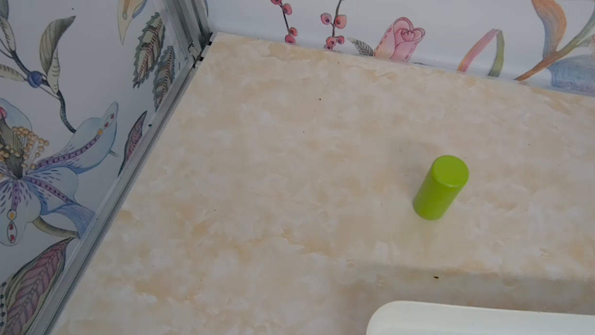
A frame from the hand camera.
Which vertical rule-of-thirds line is the small green cylinder at <447, 177> farther from: right or left?
(A) left
(B) right
A
To keep the small green cylinder at <447, 177> in the shot while discarding one half, right or left, which half goes?
(A) left
(B) right
A
